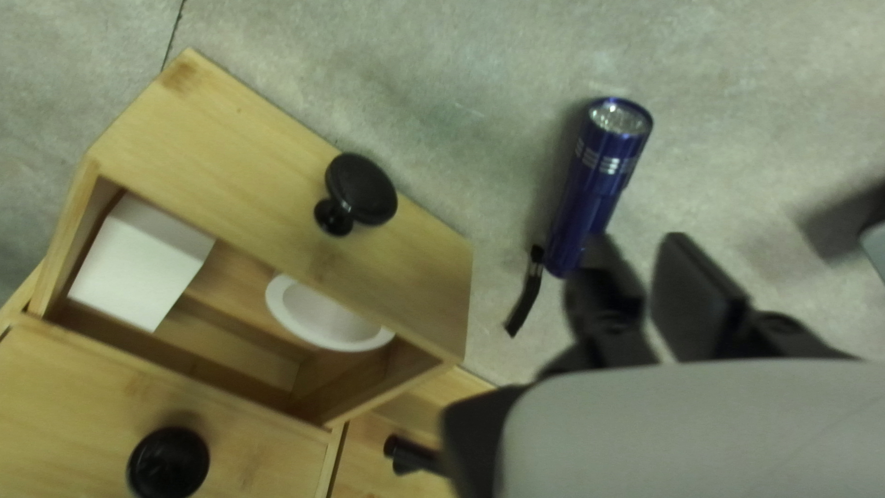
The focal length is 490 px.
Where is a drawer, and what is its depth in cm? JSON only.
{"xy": [87, 398], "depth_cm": 21.2}
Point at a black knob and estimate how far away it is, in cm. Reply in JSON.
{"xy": [361, 203], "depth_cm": 17.8}
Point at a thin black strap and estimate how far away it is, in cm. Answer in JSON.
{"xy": [536, 267], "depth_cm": 13.7}
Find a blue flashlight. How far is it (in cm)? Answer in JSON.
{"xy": [616, 128], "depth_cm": 18.2}
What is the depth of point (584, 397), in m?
0.076
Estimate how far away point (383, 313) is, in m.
0.194
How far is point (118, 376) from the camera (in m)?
0.222
